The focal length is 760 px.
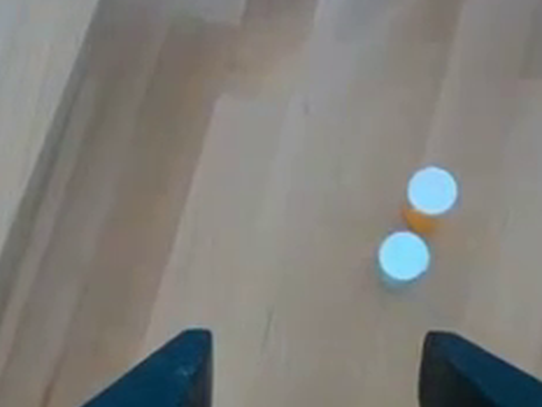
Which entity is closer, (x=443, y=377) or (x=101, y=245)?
(x=443, y=377)

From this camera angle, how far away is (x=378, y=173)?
49.1cm

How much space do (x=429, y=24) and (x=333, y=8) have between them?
65 mm

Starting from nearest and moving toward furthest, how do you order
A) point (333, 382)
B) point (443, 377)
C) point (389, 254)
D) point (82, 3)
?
1. point (443, 377)
2. point (82, 3)
3. point (389, 254)
4. point (333, 382)

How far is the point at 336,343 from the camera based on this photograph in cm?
46.7

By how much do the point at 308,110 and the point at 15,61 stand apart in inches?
8.00

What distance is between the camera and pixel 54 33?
36.9 centimetres

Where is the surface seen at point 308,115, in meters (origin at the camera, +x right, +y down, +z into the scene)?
(0.024, -0.058, 0.504)

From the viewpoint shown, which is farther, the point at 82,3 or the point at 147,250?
the point at 147,250

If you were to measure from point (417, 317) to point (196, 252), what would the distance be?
14.6cm

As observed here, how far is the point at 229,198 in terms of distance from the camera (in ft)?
1.624

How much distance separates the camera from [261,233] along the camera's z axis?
488 millimetres

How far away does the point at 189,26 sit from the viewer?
20.75 inches

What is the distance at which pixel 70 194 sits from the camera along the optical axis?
1.656 ft

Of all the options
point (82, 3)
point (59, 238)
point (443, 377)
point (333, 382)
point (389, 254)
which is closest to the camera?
point (443, 377)

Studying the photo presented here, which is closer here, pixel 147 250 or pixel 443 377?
pixel 443 377

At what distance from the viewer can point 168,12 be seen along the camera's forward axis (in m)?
0.531

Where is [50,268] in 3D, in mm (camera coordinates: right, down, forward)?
(-147, 43, 493)

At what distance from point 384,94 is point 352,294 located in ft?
0.440

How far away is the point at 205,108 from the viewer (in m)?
0.512

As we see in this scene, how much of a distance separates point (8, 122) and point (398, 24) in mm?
274

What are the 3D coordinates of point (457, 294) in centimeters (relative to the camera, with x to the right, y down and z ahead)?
(11.5, 5.7, 46.8)

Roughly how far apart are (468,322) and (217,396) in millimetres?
162
